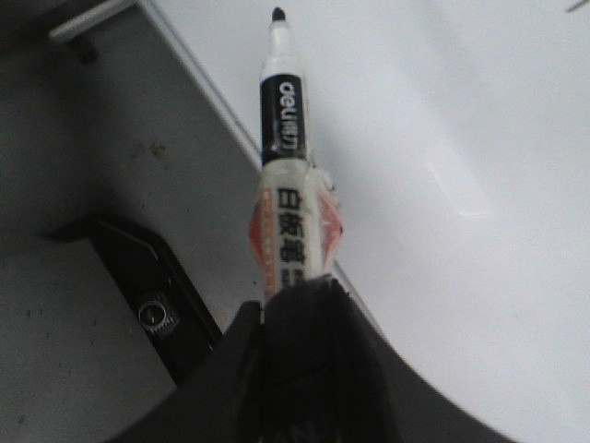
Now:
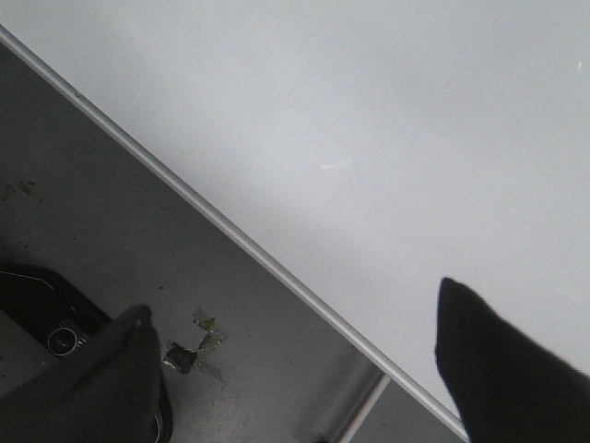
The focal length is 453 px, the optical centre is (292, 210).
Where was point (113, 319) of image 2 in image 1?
[202, 300]
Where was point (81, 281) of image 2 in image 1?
[183, 254]
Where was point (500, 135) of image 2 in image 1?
out of view
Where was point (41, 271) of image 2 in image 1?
[150, 235]
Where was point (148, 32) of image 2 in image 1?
[343, 82]
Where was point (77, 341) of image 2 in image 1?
[166, 318]
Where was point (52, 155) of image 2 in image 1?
[186, 123]
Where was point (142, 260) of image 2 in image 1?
[243, 249]
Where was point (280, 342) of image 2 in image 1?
hidden
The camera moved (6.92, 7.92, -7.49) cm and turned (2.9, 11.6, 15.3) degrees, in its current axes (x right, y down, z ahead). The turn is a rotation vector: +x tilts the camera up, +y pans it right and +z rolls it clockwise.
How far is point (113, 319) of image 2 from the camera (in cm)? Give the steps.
Same point in image 1: (202, 300)
Lens distortion: small
Without the rotation = (202, 300) rotated by (-2.9, -11.6, -15.3) degrees = (133, 365)
Disparity in y = 365 − 319 = 46 px
Pixels from centre = 365 − 210 = 155 px
Depth = (focal length × move down − pixels from centre × move ahead) / disparity = (453 × 7.92 − 155 × (-7.49)) / 46 = (3587.76 − (-1160.95)) / 46 = 4748.71 / 46 = 103.2 cm
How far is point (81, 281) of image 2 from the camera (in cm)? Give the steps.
Same point in image 1: (183, 254)
Lens distortion: small
Without the rotation = (183, 254) rotated by (-2.9, -11.6, -15.3) degrees = (100, 323)
Disparity in y = 323 − 281 = 42 px
Pixels from centre = 323 − 210 = 113 px
Depth = (focal length × move down − pixels from centre × move ahead) / disparity = (453 × 7.92 − 113 × (-7.49)) / 42 = (3587.76 − (-846.37)) / 42 = 4434.13 / 42 = 105.6 cm
